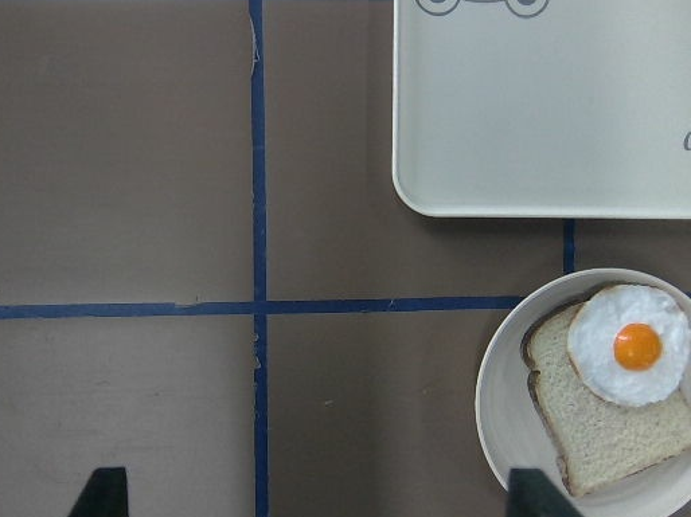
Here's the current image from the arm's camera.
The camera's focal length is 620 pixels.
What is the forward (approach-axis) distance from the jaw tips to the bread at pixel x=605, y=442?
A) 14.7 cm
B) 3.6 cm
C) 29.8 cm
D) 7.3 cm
C
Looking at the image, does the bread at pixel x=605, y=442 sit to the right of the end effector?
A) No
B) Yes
B
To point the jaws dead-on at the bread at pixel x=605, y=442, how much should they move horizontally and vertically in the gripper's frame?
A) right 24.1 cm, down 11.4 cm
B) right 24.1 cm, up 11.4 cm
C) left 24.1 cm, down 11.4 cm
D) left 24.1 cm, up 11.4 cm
A
